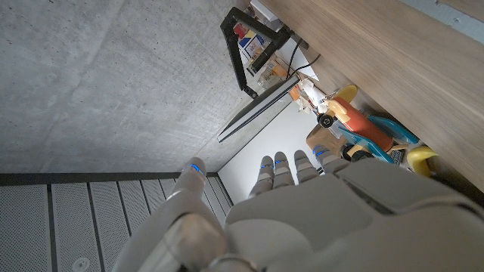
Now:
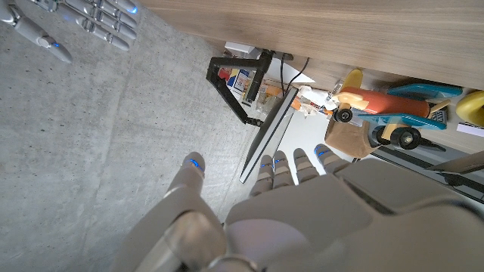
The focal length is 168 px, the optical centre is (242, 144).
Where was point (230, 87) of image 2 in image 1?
[240, 47]
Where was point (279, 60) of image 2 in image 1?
[295, 43]
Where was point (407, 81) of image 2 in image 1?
[385, 114]
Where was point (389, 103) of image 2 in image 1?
[365, 127]
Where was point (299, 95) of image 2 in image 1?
[301, 87]
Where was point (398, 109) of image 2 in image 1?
[369, 136]
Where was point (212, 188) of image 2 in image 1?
[190, 137]
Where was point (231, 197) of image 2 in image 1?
[204, 153]
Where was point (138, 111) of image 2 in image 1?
[140, 27]
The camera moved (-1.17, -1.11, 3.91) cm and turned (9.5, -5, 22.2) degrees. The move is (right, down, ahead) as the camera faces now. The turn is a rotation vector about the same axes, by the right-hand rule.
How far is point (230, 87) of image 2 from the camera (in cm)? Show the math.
Match in image 1: (240, 47)
Lens distortion: small, but non-square pixels can throw off triangulation
Depth by eye ≈ 101.9 cm
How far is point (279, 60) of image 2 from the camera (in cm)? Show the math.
Match in image 1: (295, 43)
Lens distortion: small, but non-square pixels can throw off triangulation
Depth by eye ≈ 72.0 cm
